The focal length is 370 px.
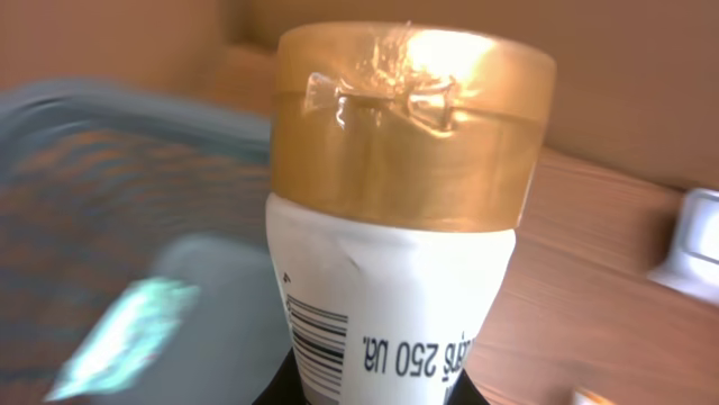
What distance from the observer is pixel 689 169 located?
0.535 metres

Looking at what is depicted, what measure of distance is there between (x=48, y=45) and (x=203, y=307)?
348 millimetres

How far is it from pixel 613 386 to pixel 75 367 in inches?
24.86

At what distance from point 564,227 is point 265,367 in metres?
0.460

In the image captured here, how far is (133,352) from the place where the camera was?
40.9 centimetres

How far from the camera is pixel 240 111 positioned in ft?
1.950

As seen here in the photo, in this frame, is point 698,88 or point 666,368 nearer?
point 698,88

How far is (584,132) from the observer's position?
55.3 centimetres

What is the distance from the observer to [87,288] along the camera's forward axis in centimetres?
38.5

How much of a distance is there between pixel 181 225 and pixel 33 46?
0.248 metres

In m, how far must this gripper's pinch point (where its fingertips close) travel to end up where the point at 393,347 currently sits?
0.046

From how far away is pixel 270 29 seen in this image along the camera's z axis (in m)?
0.636

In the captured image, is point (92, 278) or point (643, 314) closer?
point (92, 278)

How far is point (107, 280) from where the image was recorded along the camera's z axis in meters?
0.405

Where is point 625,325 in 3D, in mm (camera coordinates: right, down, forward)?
(360, 166, 493)

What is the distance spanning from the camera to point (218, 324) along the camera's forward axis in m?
0.439

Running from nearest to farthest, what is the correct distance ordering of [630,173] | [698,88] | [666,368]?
[698,88], [666,368], [630,173]

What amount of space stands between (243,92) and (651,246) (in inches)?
26.87

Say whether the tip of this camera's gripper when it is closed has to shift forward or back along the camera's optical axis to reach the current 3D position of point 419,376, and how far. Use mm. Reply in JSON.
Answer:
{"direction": "back", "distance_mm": 43}

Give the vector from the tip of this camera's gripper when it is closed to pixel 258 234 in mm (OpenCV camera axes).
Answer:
(-129, 5, 367)

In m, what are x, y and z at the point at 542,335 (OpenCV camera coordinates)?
(0.240, 0.175, 0.482)

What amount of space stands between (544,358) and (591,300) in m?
0.110

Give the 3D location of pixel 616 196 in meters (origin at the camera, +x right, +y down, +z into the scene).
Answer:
(0.401, -0.012, 0.569)

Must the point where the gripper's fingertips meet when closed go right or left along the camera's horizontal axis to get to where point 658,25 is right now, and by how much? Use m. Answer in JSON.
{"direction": "right", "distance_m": 0.323}

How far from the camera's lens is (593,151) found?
1.895 ft

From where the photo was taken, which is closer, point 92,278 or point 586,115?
point 92,278

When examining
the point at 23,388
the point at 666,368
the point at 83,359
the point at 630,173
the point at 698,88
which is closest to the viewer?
the point at 23,388
